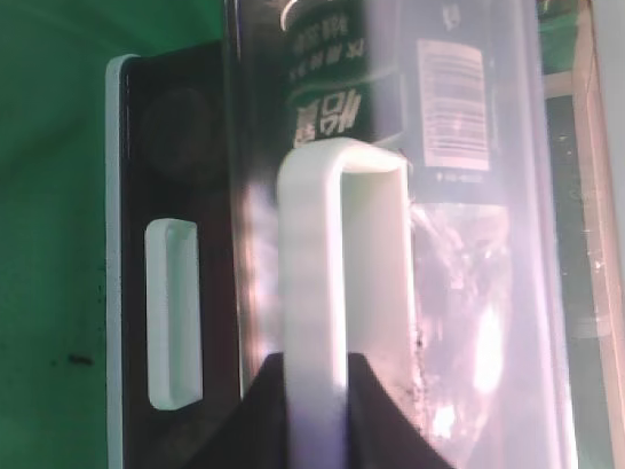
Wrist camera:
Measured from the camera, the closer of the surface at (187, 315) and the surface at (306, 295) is the surface at (306, 295).
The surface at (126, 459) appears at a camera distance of 31.5cm.
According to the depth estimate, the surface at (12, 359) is 31.8cm from the camera.
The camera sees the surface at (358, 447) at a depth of 8.3cm.
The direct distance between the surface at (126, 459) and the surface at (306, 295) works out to 26.2cm.
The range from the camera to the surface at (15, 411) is 31.7cm.
